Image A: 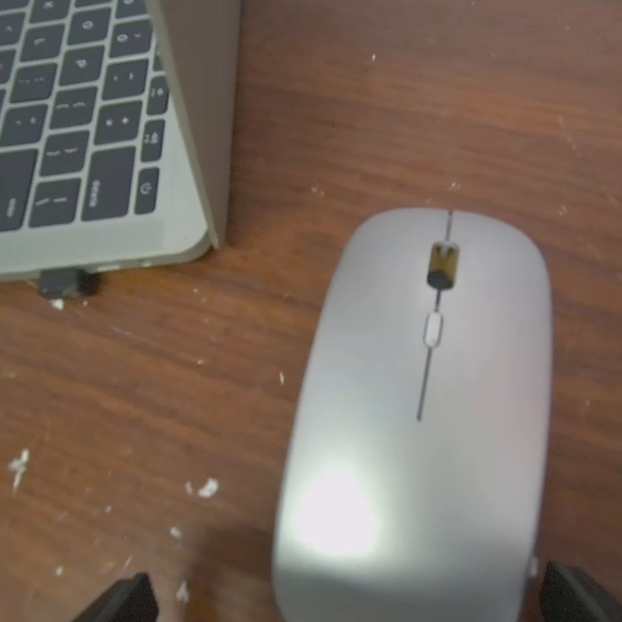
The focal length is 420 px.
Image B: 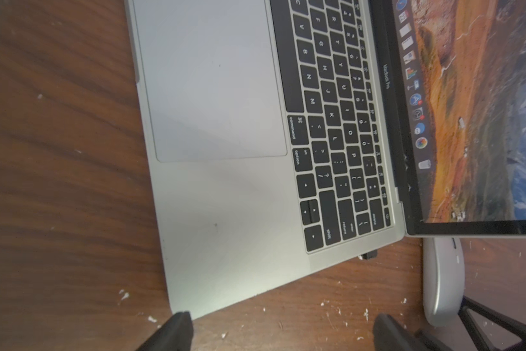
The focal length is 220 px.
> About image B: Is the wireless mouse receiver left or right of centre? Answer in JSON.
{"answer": "right"}
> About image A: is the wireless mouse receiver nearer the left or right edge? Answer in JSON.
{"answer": "left"}
